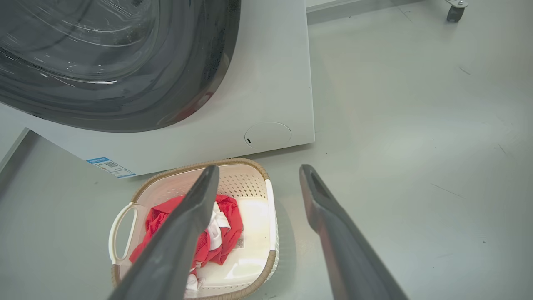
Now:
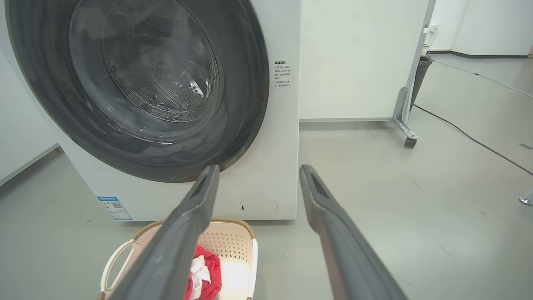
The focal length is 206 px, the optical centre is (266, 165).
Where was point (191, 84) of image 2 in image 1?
out of view
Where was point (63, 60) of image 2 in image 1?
out of view
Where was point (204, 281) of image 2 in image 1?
[222, 228]
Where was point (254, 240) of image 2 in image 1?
[267, 180]
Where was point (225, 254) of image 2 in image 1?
[241, 194]
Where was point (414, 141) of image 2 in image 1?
[461, 10]
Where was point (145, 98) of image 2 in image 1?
[73, 18]
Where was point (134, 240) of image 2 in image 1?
[133, 202]
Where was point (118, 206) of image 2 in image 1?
[113, 164]
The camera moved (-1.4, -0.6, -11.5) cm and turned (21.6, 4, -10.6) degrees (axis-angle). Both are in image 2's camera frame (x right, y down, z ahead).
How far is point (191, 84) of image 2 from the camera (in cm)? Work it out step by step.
Match in image 1: out of view, so can't triangulate
Depth: about 47.0 cm
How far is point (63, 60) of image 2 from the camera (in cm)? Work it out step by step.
Match in image 1: out of view, so can't triangulate
Depth: about 38.9 cm
